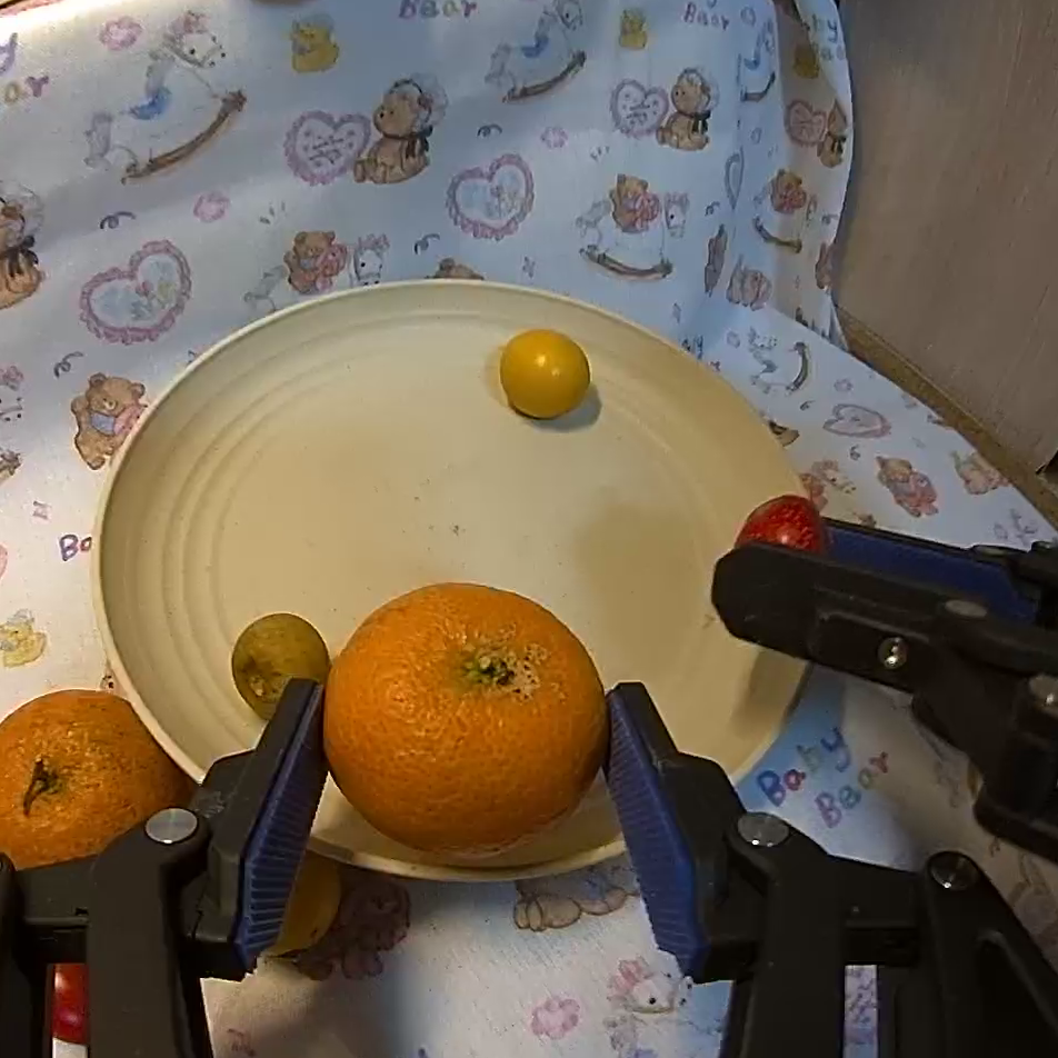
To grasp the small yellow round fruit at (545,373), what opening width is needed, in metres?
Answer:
about 0.030 metres
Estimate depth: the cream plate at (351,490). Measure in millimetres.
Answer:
about 200 millimetres
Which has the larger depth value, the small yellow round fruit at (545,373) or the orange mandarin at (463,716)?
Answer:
the small yellow round fruit
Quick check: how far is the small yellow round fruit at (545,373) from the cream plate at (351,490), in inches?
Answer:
about 2.8 inches
